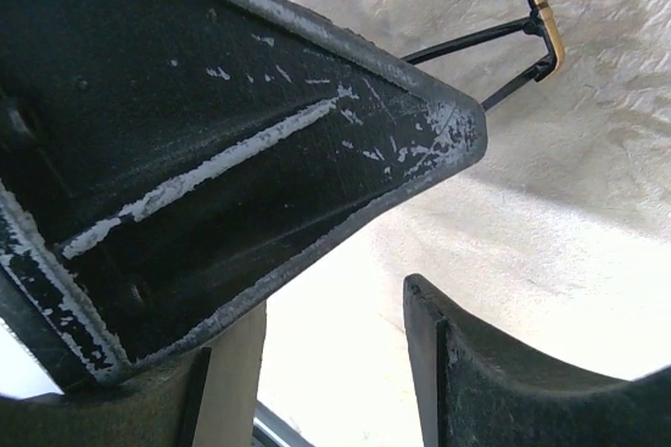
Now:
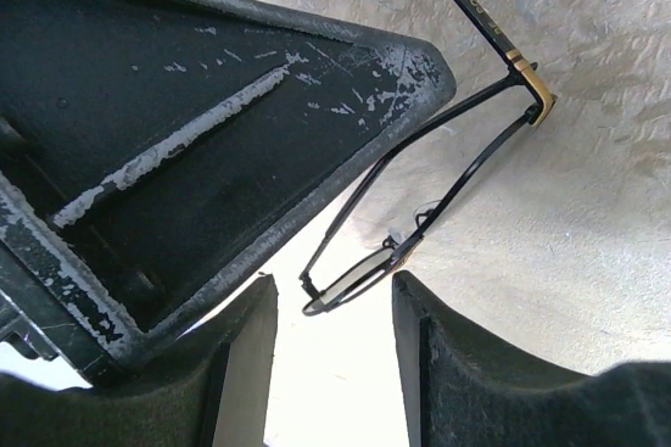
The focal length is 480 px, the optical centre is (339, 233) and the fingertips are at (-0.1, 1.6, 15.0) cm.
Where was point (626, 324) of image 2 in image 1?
[552, 278]
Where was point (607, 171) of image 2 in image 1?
[580, 131]
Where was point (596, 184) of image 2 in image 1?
[565, 142]
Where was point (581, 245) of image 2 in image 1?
[533, 198]
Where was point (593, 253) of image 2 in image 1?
[542, 208]
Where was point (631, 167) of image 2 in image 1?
[604, 133]
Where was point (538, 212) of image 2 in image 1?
[501, 158]
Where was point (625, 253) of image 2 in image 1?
[572, 214]
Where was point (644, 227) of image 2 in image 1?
[598, 193]
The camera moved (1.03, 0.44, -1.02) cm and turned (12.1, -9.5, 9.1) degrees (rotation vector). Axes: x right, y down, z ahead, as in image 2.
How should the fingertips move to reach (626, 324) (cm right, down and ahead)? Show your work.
Match in image 1: (552, 278)
Lens distortion: small
Corrected for the turn = (552, 278) rotated by (-12.1, 9.5, -9.1) degrees = (680, 347)
Disparity in x = 680 - 626 = 54 px
Pixels from centre = 680 - 339 = 341 px
Depth = (focal length * move right - pixels from centre * move ahead) / disparity = (480 * 1.03 - 341 * (-1.02)) / 54 = (494.4 - (-347.82)) / 54 = 842.22 / 54 = 15.6 cm
Right of the camera: about 9.5 cm
Down from the camera: about 3.0 cm
From the fingertips = (right, down, depth) - fingertips = (9.5, 3.0, 15.6) - (-0.1, 1.6, 15.0) = (9.6, 1.4, 0.6) cm
Between the fingers? no
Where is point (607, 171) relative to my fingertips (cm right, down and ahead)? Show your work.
Match in image 1: (580, 131)
Lens distortion: small
Corrected for the turn = (580, 131) rotated by (-12.1, 9.5, -9.1) degrees = (666, 183)
Disparity in x = 666 - 607 = 59 px
Pixels from centre = 666 - 339 = 327 px
Depth = (focal length * move right - pixels from centre * move ahead) / disparity = (480 * 1.03 - 327 * (-1.02)) / 59 = (494.4 - (-333.54)) / 59 = 827.94 / 59 = 14.0 cm
Right of the camera = (x - centre x) * depth / focal length = (607 - 339) * 14.0 / 480 = 7.8 cm
Down from the camera = (y - centre y) * depth / focal length = (171 - 233) * 14.0 / 480 = -1.8 cm
From the fingertips = (right, down, depth) - fingertips = (7.8, -1.8, 14.0) - (-0.1, 1.6, 15.0) = (7.9, -3.4, -1.0) cm
Between the fingers? no
